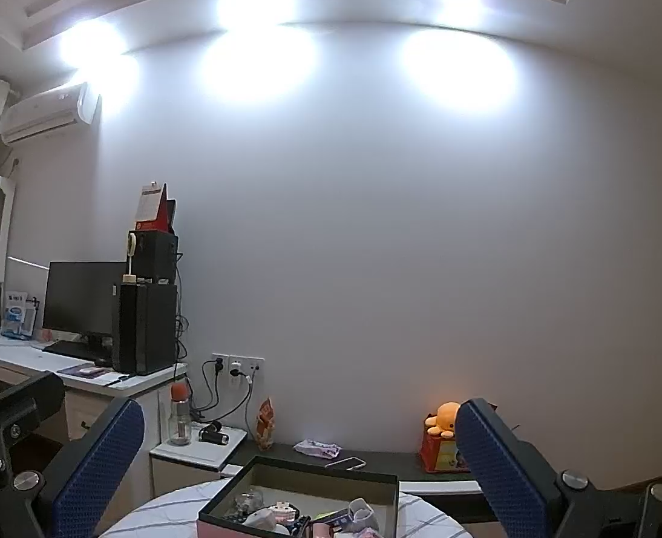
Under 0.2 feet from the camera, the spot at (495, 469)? no
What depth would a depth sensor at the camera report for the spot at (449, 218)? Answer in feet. The spot at (449, 218) sits about 5.2 feet away.
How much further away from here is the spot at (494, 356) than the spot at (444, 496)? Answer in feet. Depth difference is 1.3 feet.
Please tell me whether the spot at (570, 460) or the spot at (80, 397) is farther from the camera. the spot at (570, 460)
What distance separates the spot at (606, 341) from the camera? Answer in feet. I'd say 4.9 feet.
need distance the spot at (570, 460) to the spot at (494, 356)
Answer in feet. About 2.6 feet, straight-line.
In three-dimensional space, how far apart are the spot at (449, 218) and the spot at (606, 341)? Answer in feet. Straight line: 3.4 feet.
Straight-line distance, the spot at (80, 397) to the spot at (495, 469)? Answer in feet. My estimate is 4.6 feet.
